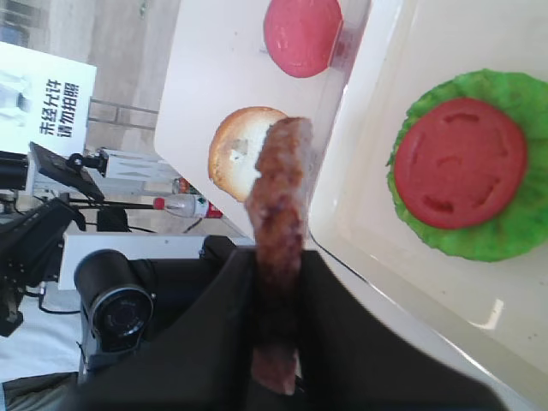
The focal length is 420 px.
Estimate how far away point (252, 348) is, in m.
0.112
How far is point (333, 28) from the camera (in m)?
0.373
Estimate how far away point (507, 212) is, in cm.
24.4
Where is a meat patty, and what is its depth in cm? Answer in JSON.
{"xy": [276, 200], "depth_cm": 10.8}
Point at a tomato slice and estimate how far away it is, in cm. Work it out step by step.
Location: (461, 163)
Opposite edges: (428, 223), (491, 106)
Size in the image = sqrt((491 - 428)**2 + (223 - 106)**2) = 133 px
True size ~ 8.1 cm
Depth = focal length * true size / size in the image = 420 * 8.1 / 133 = 25.6 cm
